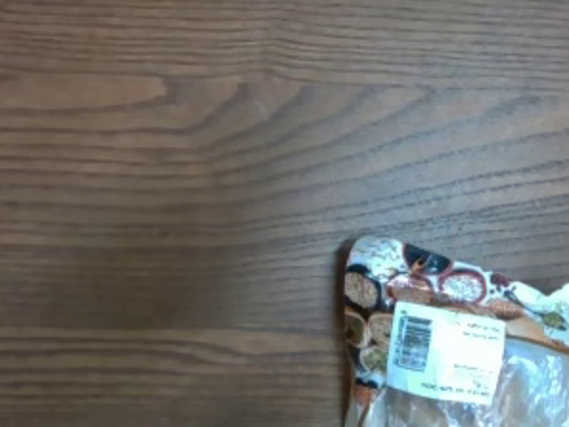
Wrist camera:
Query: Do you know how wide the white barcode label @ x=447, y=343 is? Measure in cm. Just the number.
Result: 4.8
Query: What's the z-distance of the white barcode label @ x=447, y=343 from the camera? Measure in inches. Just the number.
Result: 10.6
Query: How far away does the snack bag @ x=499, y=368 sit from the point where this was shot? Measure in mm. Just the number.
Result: 270
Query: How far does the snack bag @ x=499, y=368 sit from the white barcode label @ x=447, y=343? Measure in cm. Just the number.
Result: 2.5
